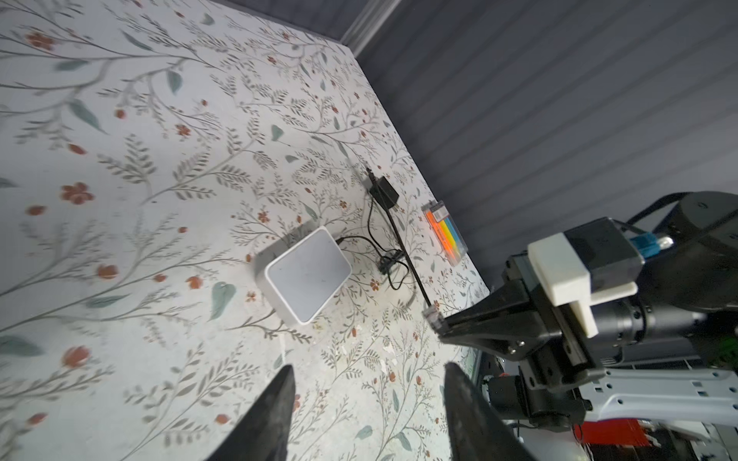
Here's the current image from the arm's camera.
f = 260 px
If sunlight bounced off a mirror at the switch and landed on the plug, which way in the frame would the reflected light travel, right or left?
right
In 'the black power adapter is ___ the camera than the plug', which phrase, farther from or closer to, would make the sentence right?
farther from
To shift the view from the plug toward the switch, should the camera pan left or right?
left
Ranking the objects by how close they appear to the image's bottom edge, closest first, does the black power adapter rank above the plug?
no
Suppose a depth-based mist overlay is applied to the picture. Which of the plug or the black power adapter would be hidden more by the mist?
the black power adapter
